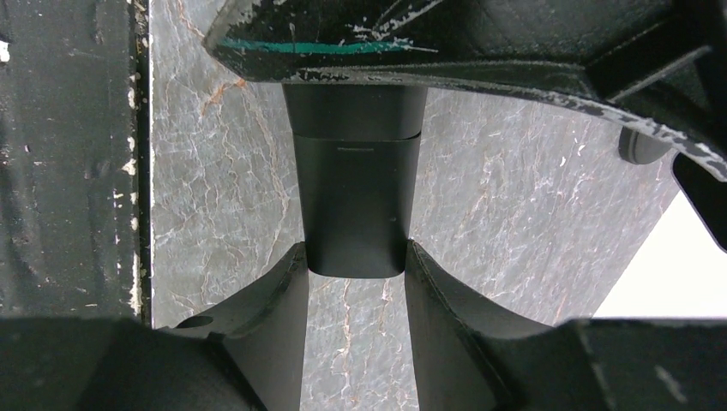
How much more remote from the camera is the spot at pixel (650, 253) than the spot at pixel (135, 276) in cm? The additional distance from the camera to the spot at pixel (650, 253), beyond the spot at pixel (135, 276), is 41.3 cm.
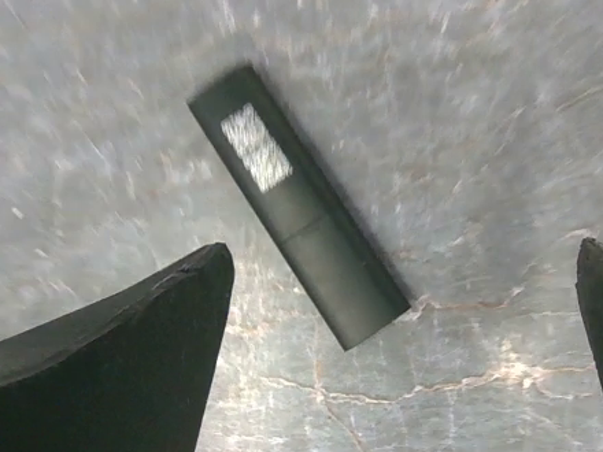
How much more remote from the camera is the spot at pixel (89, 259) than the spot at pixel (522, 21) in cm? The additional distance from the camera to the spot at pixel (89, 259), beyond the spot at pixel (522, 21), is 5.5 cm.
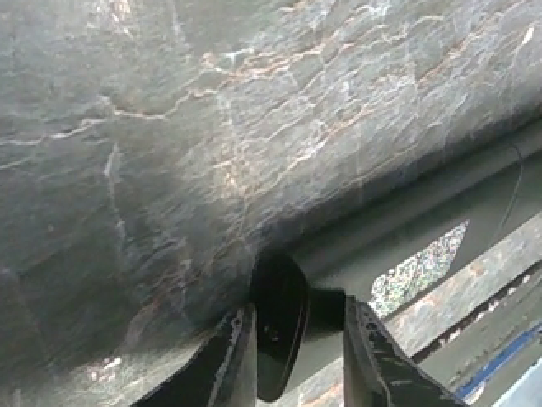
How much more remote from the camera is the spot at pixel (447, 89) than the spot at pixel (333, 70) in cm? The additional distance from the camera to the spot at pixel (447, 89), beyond the spot at pixel (333, 70), is 3.7 cm.
